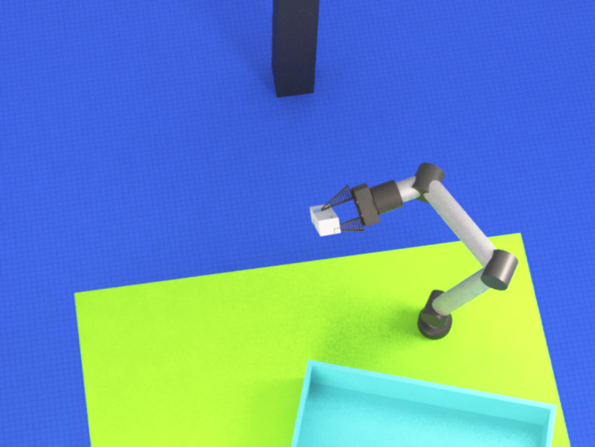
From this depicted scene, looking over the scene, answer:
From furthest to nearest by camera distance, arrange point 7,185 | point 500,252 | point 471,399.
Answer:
point 7,185
point 471,399
point 500,252

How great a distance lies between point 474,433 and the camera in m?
4.20

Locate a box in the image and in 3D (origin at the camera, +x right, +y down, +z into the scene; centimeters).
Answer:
(325, 220), at (6.4, -0.6, 397.3)

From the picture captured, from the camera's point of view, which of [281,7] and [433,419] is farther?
[281,7]

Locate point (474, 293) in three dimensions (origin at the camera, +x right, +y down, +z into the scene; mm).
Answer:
(409, 163, 4011)

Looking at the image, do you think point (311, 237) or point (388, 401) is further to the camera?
point (311, 237)

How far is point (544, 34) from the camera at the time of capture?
18.044 feet

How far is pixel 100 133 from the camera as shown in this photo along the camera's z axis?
17.425ft

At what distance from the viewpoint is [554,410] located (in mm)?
4107

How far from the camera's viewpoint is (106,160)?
17.296 ft

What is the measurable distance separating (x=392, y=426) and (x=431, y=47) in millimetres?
1656

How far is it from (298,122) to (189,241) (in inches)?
20.57

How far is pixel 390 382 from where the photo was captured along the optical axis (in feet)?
13.61

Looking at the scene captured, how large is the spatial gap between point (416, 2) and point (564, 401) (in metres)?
1.40

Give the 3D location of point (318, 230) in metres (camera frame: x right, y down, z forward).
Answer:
(0.049, 0.016, 4.008)

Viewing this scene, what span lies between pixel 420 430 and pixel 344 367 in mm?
251

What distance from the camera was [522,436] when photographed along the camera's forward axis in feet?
13.78

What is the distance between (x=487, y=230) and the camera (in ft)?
17.06
